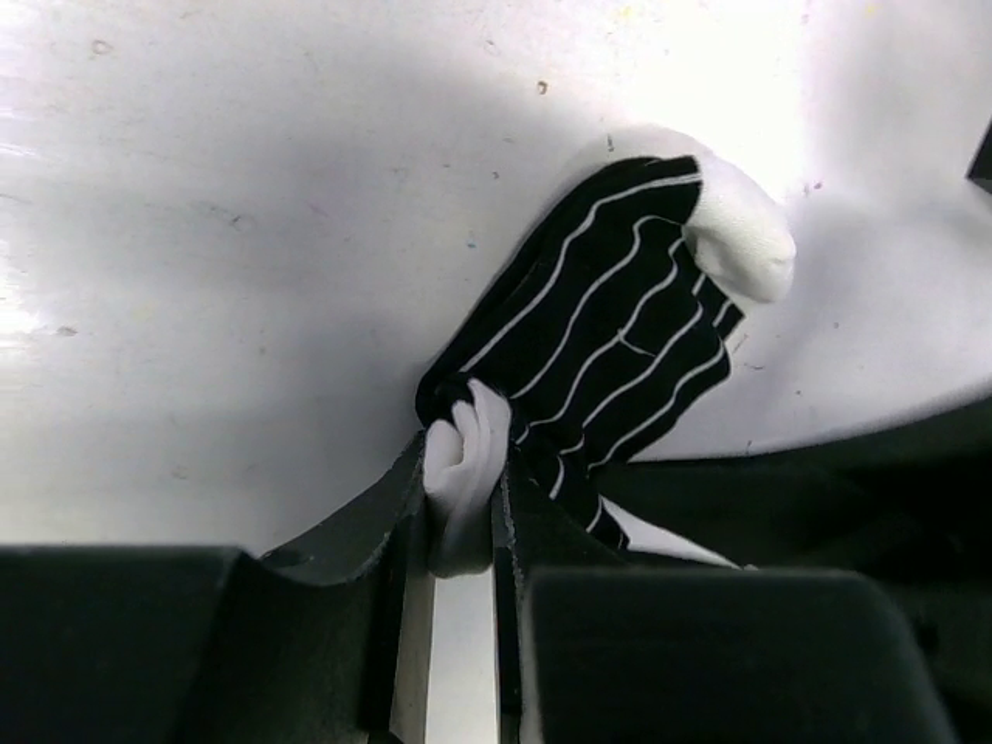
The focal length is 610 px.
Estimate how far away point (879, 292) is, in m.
0.26
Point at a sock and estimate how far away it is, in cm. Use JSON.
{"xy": [591, 344], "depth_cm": 16.9}
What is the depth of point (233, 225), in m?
0.12
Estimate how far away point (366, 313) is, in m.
0.14
